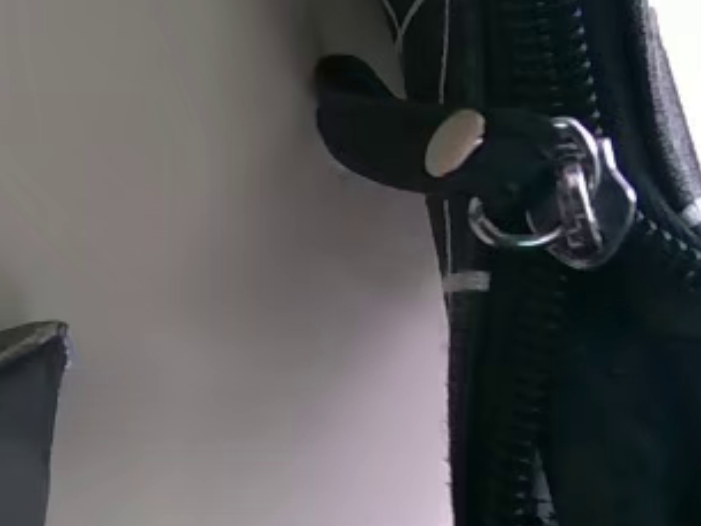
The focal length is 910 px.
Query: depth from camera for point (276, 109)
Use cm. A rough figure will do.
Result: 12 centimetres
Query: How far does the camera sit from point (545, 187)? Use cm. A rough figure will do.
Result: 9 centimetres
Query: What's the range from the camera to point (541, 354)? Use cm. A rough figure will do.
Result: 9 centimetres
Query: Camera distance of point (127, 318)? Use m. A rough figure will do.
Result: 0.11 metres
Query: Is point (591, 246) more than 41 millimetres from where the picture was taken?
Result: Yep
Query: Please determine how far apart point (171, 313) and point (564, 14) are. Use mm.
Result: 57 millimetres
